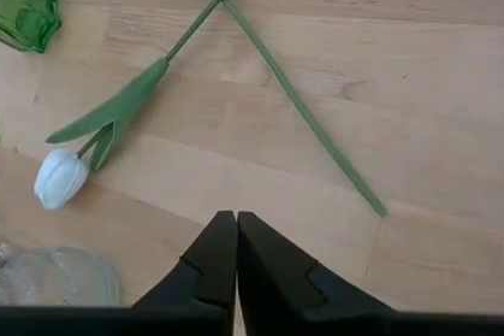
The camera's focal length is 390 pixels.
To fit around the white tulip, the fingers should spread 0.04 m.
From where the picture was taken, the white tulip is about 0.28 m away.
